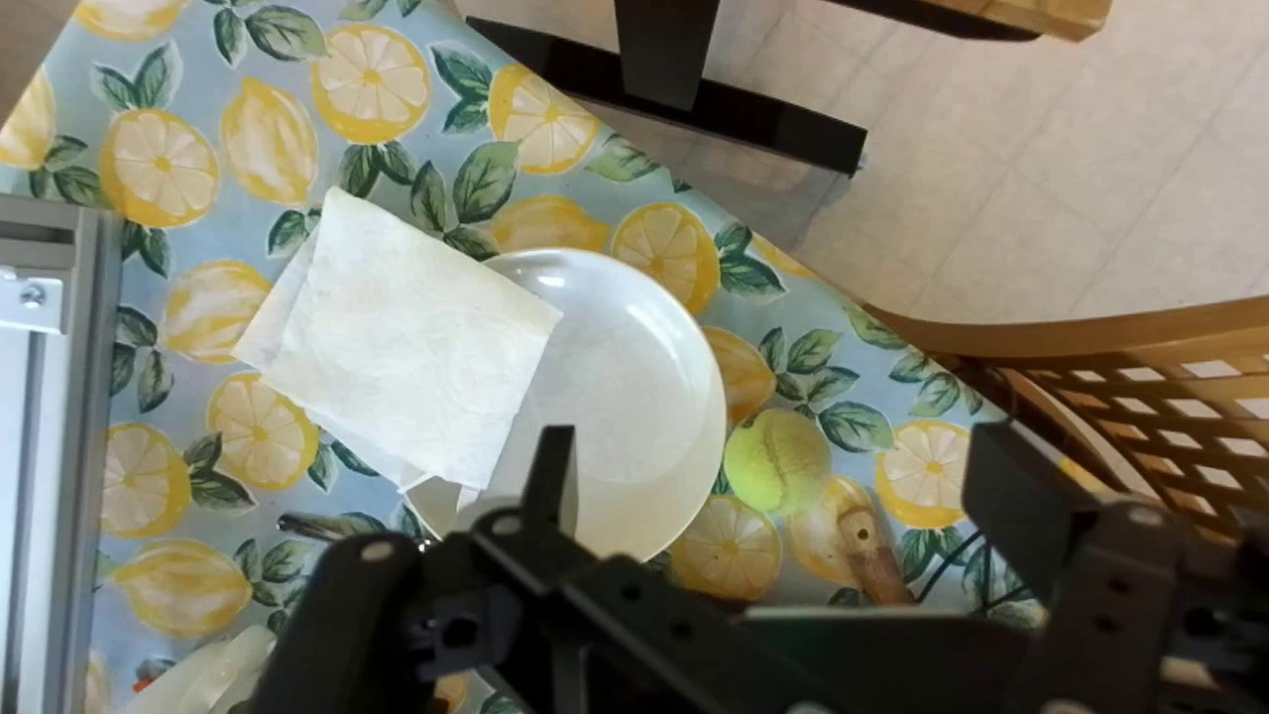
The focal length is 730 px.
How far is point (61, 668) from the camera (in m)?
0.51
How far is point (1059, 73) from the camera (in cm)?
121.6
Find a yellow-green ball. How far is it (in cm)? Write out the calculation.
Location: (776, 461)
Edges: (750, 506), (801, 414)
Span in the image = √((801 - 750)² + (506 - 414)²) = 105 px
True span ≈ 7.2 cm
Depth = focal length · true span / span in the image = 730 · 7.2 / 105 = 50.1 cm
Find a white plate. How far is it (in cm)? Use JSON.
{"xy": [640, 397], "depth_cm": 48.9}
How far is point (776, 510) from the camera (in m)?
0.50
